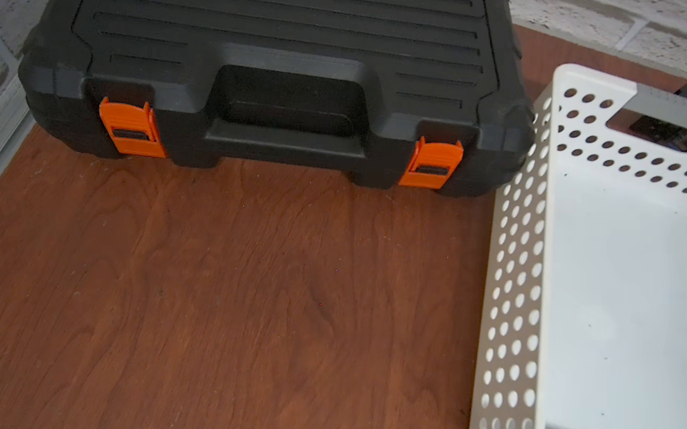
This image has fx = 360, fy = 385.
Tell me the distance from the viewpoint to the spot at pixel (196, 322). 254 mm
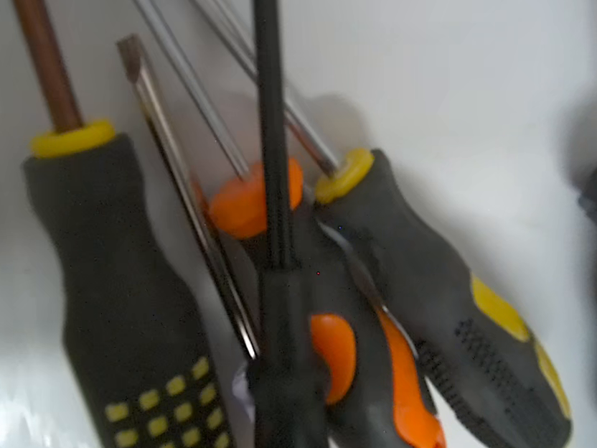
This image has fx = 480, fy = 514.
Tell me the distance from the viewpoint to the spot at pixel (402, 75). 104 mm
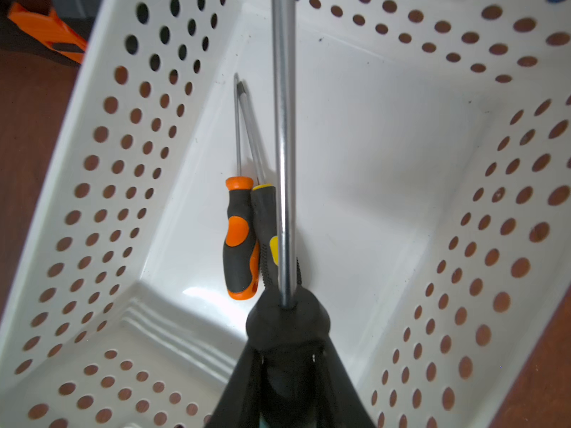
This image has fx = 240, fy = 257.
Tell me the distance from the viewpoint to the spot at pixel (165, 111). 155 mm
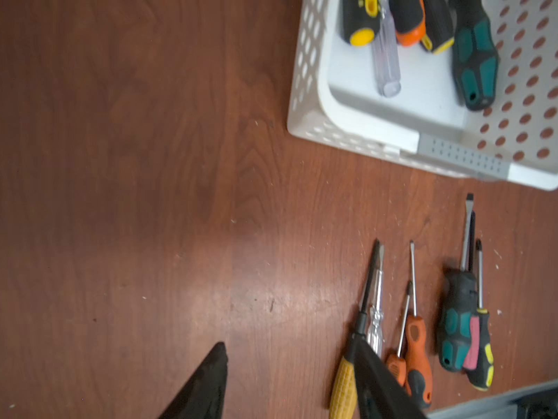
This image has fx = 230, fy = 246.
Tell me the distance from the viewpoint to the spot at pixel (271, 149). 192 mm
